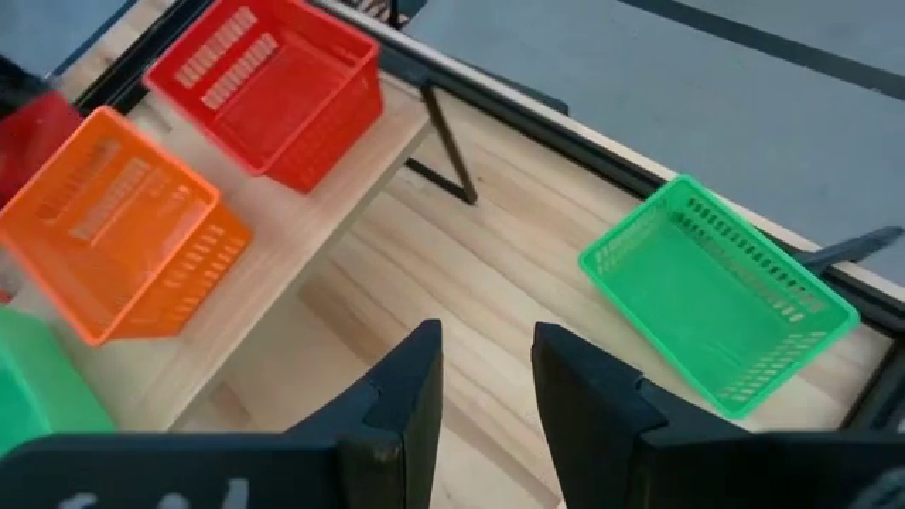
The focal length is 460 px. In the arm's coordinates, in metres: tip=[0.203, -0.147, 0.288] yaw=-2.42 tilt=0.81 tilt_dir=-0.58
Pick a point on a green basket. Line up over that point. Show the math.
Green basket: pixel (721, 289)
Where the gripper would land: (559, 422)
Error right in the image ~ 0.144 m
Error up in the image ~ 0.104 m
Image right, in the arm's axes = (cos(yaw), sin(yaw)) = (cos(-2.42), sin(-2.42)) = (-0.751, -0.661)
Image up, in the arm's axes = (-sin(yaw), cos(yaw)) = (0.661, -0.751)
Move = error right * image right + error up * image up = 0.144 * (-0.751, -0.661) + 0.104 * (0.661, -0.751) = (-0.039, -0.173) m
Target = tip + move = (0.203, -0.147) + (-0.039, -0.173) = (0.164, -0.320) m
Length of the move = sqrt((-0.039)**2 + (-0.173)**2) = 0.177 m
Lined up before moving (within 0.02 m)? 0.177 >= 0.02, so no
